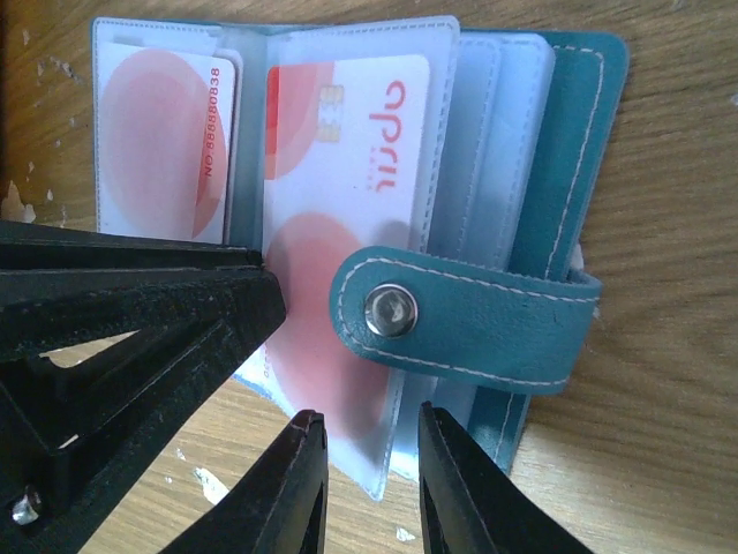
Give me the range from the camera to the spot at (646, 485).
Roughly 9.0cm from the viewpoint.
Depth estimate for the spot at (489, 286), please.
The spot at (489, 286) sits about 7.6cm away.
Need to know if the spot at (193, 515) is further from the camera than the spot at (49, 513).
Yep
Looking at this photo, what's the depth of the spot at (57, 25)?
About 16.8cm.
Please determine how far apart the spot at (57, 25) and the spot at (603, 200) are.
roughly 19.9cm
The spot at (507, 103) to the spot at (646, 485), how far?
approx 8.0cm
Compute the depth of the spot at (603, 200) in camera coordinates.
Depth: 8.5cm.
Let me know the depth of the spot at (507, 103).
7.9cm.
